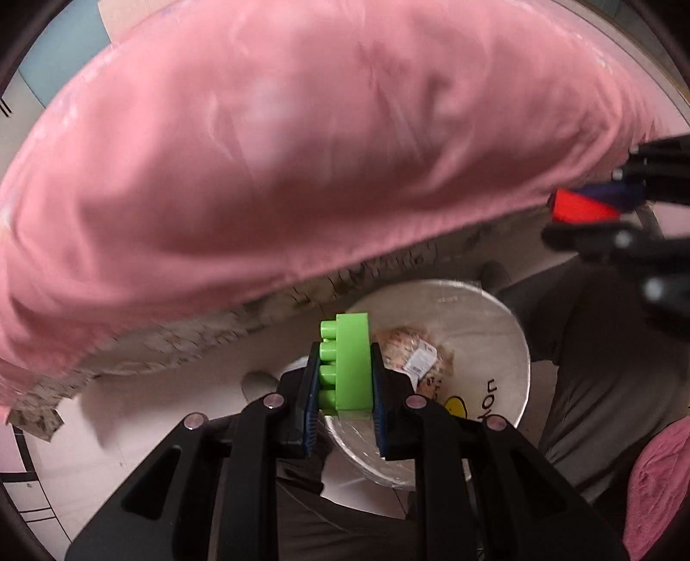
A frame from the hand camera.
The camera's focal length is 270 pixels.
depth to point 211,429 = 3 inches
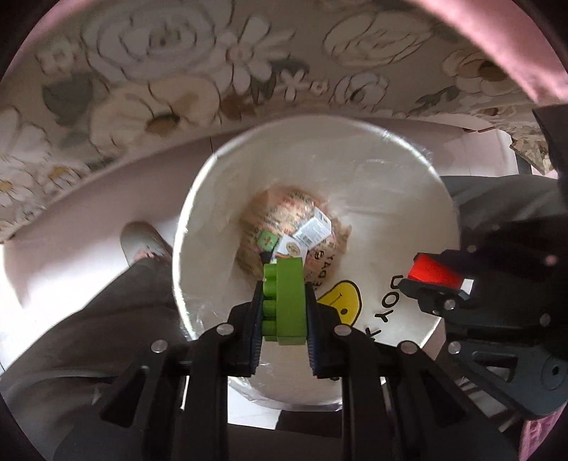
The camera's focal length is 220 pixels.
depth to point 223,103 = 5 inches
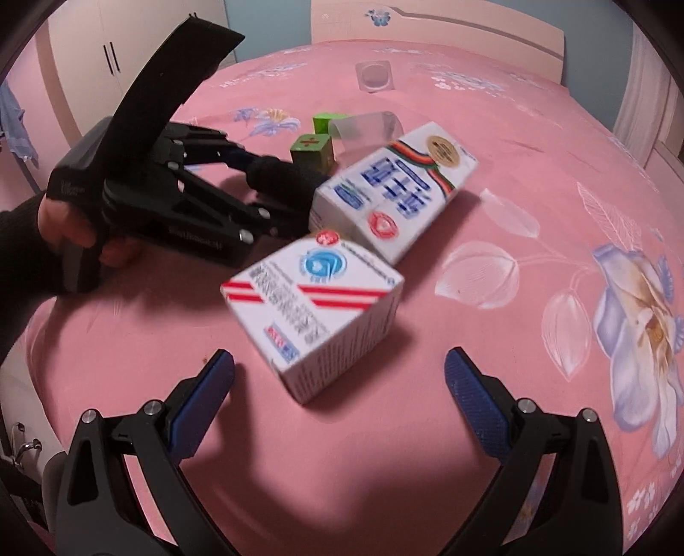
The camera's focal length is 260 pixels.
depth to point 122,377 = 4 inches
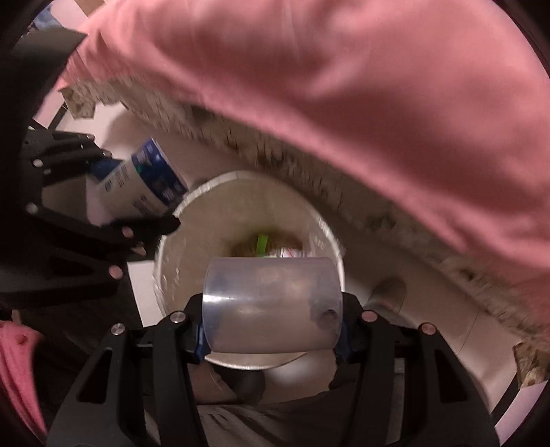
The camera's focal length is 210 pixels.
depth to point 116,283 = 3 inches
